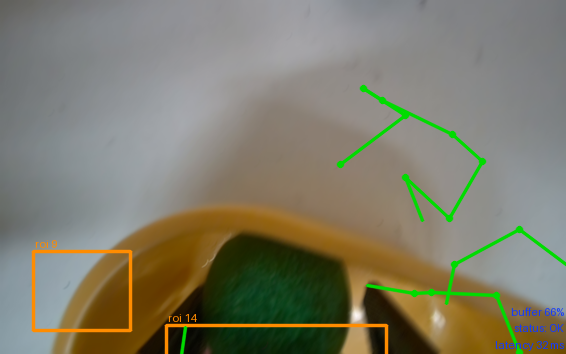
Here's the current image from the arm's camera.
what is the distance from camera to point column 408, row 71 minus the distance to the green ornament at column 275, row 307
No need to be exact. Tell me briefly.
Around 0.04 m, I think.
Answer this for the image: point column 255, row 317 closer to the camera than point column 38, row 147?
yes
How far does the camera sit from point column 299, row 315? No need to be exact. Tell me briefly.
The depth is 0.08 m.
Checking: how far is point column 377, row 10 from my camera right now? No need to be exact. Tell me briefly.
It's 0.11 m away.
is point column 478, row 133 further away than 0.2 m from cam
no
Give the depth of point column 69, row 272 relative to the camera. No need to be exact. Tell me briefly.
0.12 m or so.
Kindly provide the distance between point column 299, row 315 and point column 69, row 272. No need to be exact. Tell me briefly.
The distance is about 0.14 m.
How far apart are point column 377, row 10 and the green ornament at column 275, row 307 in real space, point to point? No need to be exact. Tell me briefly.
Looks like 0.14 m.
